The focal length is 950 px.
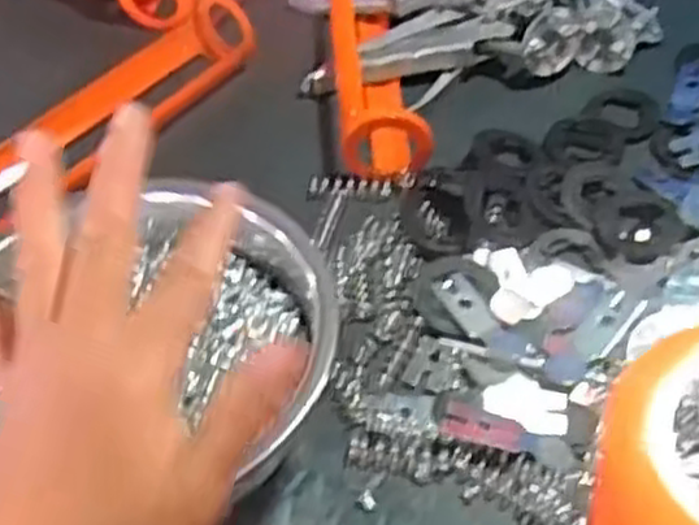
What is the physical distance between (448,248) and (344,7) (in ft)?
0.63

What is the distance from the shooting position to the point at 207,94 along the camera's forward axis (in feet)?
2.04

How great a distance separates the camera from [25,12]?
751 millimetres

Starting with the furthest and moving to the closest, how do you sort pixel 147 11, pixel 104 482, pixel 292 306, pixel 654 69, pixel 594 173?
pixel 147 11 > pixel 654 69 > pixel 594 173 > pixel 292 306 > pixel 104 482

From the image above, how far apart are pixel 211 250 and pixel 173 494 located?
0.08 meters

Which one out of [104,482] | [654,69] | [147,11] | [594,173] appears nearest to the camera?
[104,482]

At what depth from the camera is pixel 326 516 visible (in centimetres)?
43.0

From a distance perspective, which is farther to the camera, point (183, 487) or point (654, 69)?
point (654, 69)

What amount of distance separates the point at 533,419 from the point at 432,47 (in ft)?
0.91

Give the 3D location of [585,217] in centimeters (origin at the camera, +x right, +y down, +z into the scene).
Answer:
(13.2, -2.5, 52.8)

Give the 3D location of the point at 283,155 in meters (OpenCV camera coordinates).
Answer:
(-0.041, -0.067, 0.593)

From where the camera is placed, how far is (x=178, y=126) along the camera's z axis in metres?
0.60

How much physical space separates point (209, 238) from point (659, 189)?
0.31 m

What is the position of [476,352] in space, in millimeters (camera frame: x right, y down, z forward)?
(64, 46, 475)

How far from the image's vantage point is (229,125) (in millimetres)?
607

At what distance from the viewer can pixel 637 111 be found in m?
0.60

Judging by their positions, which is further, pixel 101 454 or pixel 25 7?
pixel 25 7

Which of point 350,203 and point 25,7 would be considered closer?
point 350,203

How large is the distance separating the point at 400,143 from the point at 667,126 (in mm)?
167

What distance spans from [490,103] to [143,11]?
255 millimetres

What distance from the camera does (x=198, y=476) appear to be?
28.1cm

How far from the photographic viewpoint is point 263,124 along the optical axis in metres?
0.61

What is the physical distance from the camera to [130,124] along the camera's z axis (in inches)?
12.88
